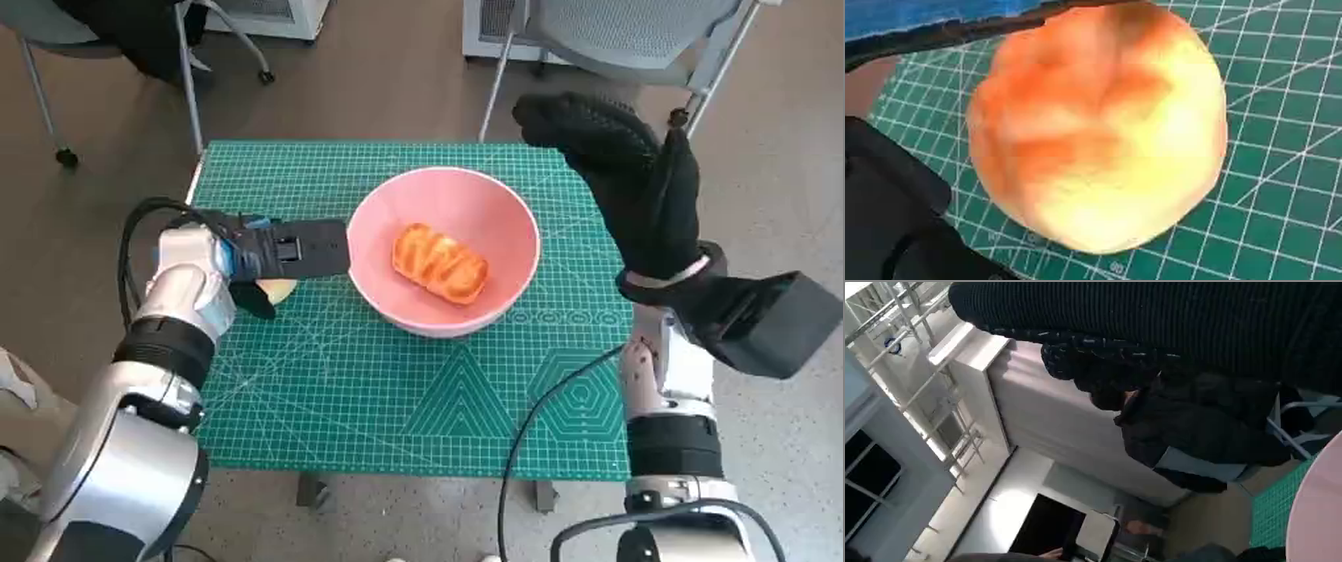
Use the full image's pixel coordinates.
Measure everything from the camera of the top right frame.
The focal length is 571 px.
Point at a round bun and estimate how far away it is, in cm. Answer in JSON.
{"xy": [1097, 125], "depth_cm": 14.3}
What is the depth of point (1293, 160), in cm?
15.9
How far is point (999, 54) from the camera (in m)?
0.18
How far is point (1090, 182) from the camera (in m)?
0.14
